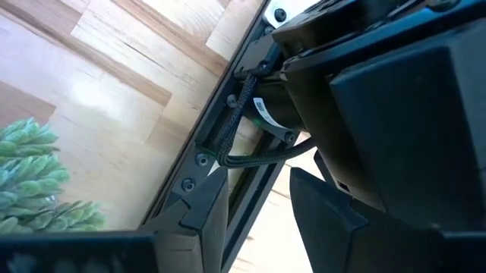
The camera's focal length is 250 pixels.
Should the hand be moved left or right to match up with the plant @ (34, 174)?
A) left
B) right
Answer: A
